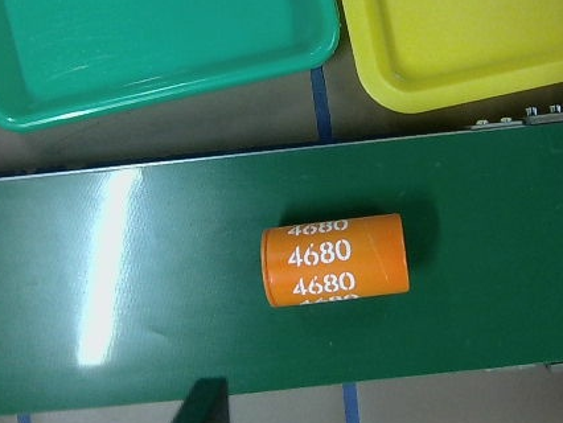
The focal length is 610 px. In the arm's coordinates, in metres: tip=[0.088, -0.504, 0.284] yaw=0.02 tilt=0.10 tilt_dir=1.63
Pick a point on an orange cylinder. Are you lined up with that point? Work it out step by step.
Orange cylinder: pixel (338, 259)
Going straight down, the gripper lands at: (390, 268)
Error right in the image: about -0.029 m
Error up in the image: about 0.006 m
Image right, in the arm's axes = (cos(yaw), sin(yaw)) = (cos(0.02), sin(0.02)) = (1.000, 0.020)
Image up, in the arm's axes = (-sin(yaw), cos(yaw)) = (-0.020, 1.000)
Move = error right * image right + error up * image up = -0.029 * (1.000, 0.020) + 0.006 * (-0.020, 1.000) = (-0.029, 0.005) m
New position = tip + move = (0.088, -0.504) + (-0.029, 0.005) = (0.059, -0.499) m
Length of the move = sqrt((-0.029)^2 + 0.005^2) = 0.029 m
Lined up (within 0.02 m)? 0.029 >= 0.02, so no
